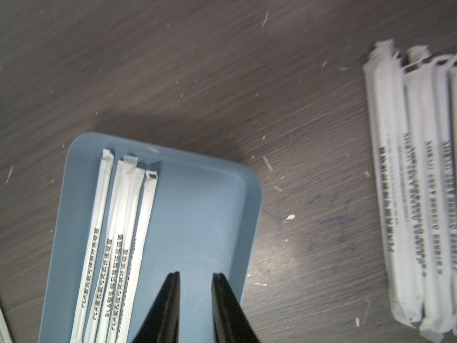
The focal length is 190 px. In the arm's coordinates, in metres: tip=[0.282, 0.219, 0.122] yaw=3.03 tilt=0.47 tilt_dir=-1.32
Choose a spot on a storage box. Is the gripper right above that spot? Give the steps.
Storage box: pixel (202, 207)
Where the gripper would land: (221, 221)
Error right in the picture: about -0.021 m
Error up in the picture: about 0.013 m
Picture right, in the arm's axes = (cos(yaw), sin(yaw)) = (cos(3.03), sin(3.03)) = (-0.994, 0.111)
Picture up, in the arm's axes = (-sin(yaw), cos(yaw)) = (-0.111, -0.994)
Move = error right * picture right + error up * picture up = -0.021 * (-0.994, 0.111) + 0.013 * (-0.111, -0.994) = (0.019, -0.015) m
New position = tip + move = (0.282, 0.219) + (0.019, -0.015) = (0.301, 0.204) m
Distance to move = sqrt(0.019^2 + (-0.015)^2) = 0.024 m
Lined up (within 0.02 m)? 0.024 >= 0.02, so no
